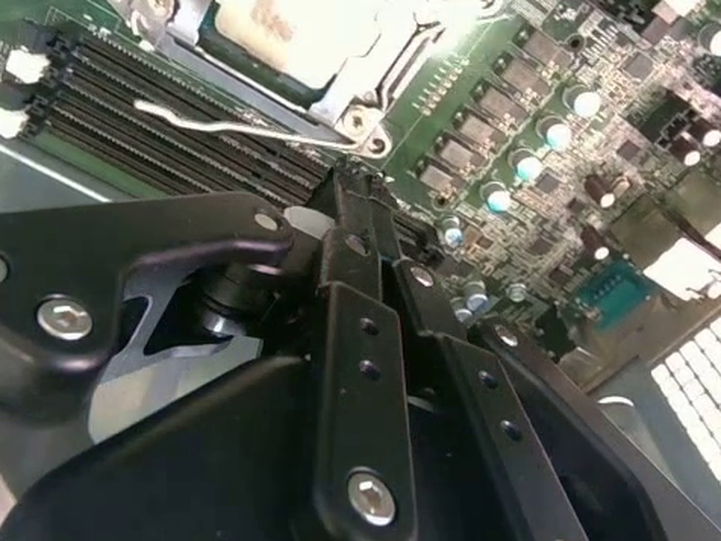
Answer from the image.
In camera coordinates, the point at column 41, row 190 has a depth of 19.0 cm.
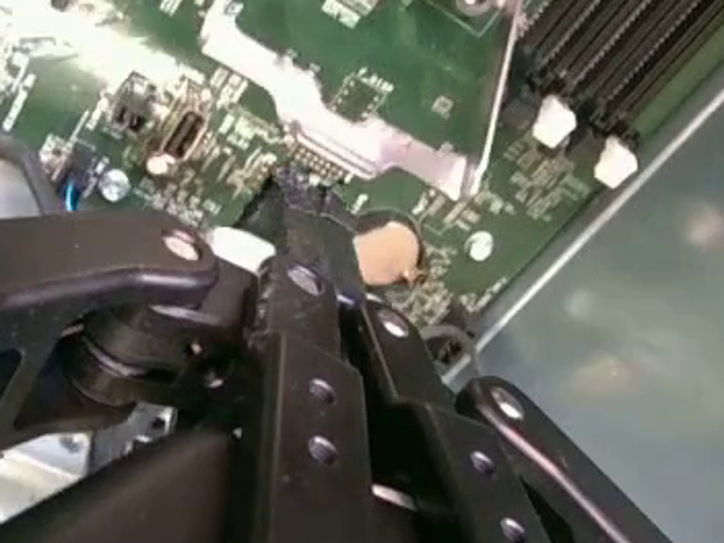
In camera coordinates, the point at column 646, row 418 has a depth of 18.8 cm.
